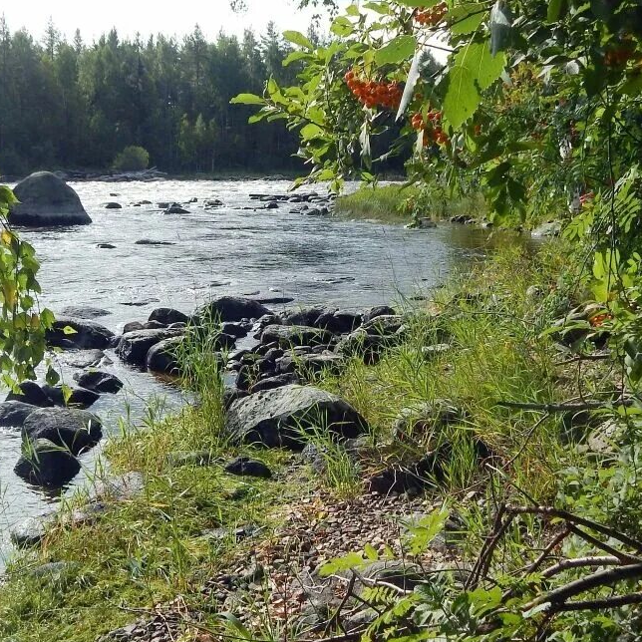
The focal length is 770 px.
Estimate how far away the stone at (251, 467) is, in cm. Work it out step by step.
Endpoints: (224, 467), (271, 473)
Real size ~ 30.5 cm
Size in the image = sqrt((271 - 224)**2 + (473 - 467)**2) = 47 px
Distance from the camera = focal length * real size / size in the image = 770 * 30.5 / 47 = 499.7 cm
